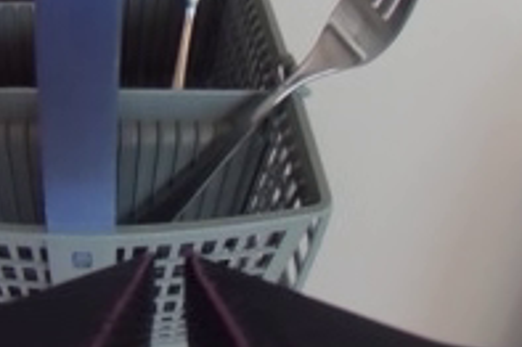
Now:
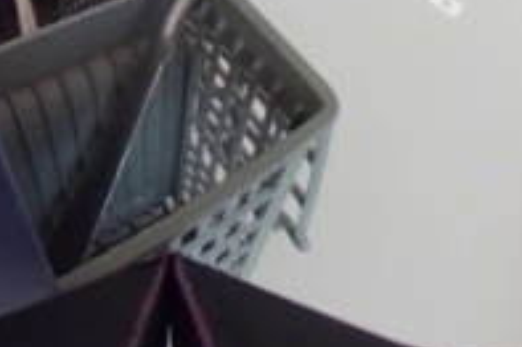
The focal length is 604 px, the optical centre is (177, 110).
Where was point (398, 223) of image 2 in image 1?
[335, 129]
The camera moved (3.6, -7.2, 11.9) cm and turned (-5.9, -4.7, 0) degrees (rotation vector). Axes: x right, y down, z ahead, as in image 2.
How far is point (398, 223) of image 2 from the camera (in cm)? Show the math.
In image 1: (335, 129)
Lens distortion: too large to triangulate
Depth ≈ 23.4 cm
